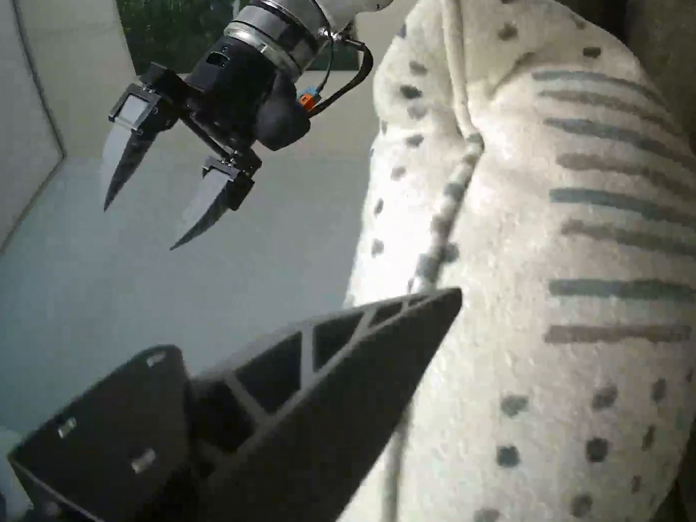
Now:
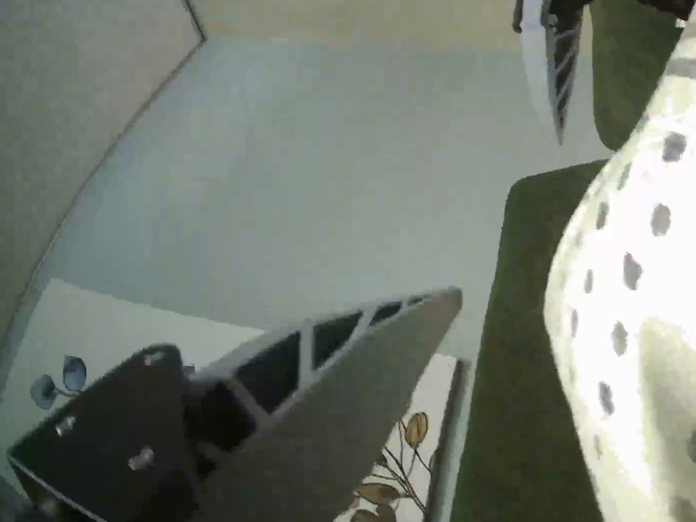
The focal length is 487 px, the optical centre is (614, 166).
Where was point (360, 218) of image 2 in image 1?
[231, 343]
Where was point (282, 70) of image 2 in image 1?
[142, 188]
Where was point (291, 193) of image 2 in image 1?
[158, 320]
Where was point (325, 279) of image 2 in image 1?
hidden
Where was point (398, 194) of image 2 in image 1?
[269, 313]
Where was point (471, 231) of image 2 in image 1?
hidden
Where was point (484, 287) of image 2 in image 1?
hidden
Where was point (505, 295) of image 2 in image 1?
hidden
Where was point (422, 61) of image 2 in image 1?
[289, 168]
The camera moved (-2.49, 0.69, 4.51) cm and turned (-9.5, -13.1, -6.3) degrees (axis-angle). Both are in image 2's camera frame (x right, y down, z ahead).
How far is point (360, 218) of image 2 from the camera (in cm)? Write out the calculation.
Same point in image 1: (231, 343)
Lens distortion: too large to triangulate
Depth ≈ 129.1 cm
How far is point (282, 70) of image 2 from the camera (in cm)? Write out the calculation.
Same point in image 1: (142, 188)
Lens distortion: too large to triangulate
Depth ≈ 169.6 cm
